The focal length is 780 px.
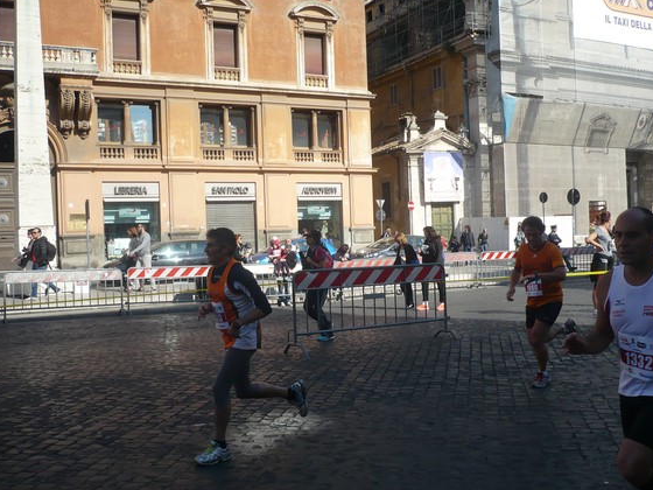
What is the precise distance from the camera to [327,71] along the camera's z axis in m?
36.0

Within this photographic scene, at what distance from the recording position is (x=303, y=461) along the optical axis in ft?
18.6

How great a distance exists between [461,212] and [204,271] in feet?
82.8

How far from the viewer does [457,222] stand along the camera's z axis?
41.3 meters

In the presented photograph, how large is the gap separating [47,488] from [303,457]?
180 centimetres

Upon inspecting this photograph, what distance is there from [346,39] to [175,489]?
33420 millimetres

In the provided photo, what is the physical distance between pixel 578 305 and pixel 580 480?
12033mm

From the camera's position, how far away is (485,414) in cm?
696

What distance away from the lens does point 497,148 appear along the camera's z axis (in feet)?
134

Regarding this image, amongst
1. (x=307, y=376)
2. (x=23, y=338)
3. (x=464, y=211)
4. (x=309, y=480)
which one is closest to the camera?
(x=309, y=480)

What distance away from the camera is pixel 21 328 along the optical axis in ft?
50.4

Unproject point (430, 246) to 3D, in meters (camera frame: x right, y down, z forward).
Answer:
(2.29, 0.04, 17.02)

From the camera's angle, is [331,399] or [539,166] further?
[539,166]

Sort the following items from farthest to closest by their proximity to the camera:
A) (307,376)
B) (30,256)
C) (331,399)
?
(30,256)
(307,376)
(331,399)

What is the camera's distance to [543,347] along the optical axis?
7926 millimetres

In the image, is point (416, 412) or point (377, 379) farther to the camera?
point (377, 379)

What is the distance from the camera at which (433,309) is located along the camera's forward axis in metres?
15.8

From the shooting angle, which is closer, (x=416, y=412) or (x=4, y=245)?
(x=416, y=412)

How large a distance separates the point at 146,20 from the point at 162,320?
19.4m

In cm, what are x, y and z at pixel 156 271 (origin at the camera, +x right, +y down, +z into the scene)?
(-395, 61, 1803)

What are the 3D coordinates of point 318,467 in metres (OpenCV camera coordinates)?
(-0.05, 1.58, 5.49)

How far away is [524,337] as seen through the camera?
38.8 ft

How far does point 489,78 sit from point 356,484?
3809cm
